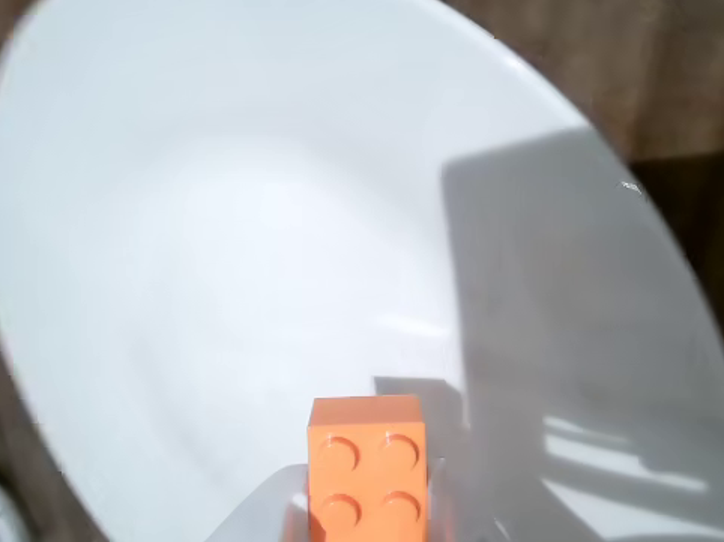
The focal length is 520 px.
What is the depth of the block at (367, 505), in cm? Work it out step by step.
Actual size ≈ 2.0 cm
Edges: (308, 505), (425, 505)
Size in pixels = 425 - 308 = 117 px
Depth = focal length · actual size / size in pixels = 520 · 2.0 / 117 = 8.9 cm
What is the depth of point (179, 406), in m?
0.16
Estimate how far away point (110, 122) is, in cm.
12.4
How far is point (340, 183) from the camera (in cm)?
10.5
